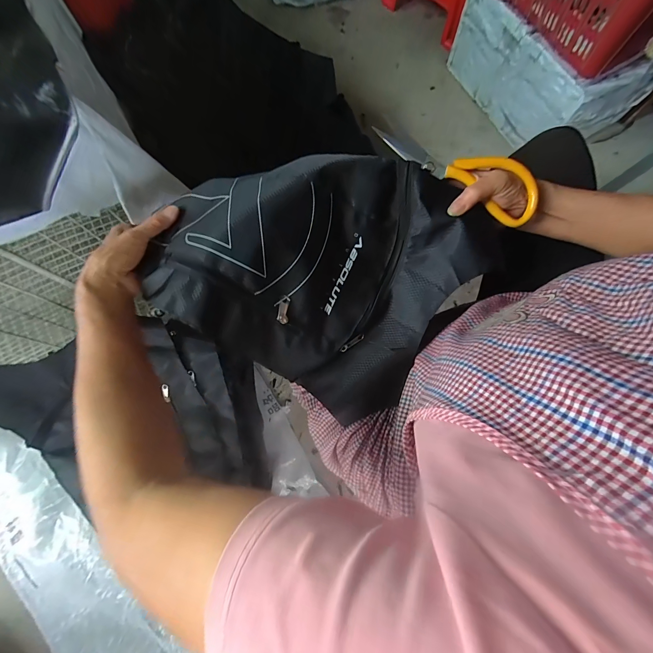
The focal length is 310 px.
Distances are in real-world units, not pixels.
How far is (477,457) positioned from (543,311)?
0.458 feet

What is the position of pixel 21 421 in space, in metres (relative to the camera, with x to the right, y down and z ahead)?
(-0.493, 0.154, 0.503)

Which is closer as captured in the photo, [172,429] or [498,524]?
[498,524]

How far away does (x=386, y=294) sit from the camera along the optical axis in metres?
0.38

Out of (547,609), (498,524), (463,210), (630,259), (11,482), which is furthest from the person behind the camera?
(11,482)

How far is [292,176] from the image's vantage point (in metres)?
0.33

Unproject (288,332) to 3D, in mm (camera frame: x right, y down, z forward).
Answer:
(-43, 6, 348)

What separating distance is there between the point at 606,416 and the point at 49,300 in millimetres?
802

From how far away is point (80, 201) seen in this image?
0.43m

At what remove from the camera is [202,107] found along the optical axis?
0.87 m

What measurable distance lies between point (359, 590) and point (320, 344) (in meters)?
0.25

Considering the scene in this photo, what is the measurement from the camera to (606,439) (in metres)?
0.14

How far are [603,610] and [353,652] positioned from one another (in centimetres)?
8.0

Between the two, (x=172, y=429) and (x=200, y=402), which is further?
(x=200, y=402)

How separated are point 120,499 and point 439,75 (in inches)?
53.10

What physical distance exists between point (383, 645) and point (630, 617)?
0.07 meters

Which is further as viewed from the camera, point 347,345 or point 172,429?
point 347,345

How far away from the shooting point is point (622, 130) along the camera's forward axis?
95.2 centimetres

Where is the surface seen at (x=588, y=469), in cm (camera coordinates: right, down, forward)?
(11.2, 6.1, 13.3)

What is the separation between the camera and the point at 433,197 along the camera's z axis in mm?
338

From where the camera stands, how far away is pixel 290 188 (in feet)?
1.07

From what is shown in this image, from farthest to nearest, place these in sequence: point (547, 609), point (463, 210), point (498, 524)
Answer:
1. point (463, 210)
2. point (498, 524)
3. point (547, 609)

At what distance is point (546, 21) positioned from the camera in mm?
733
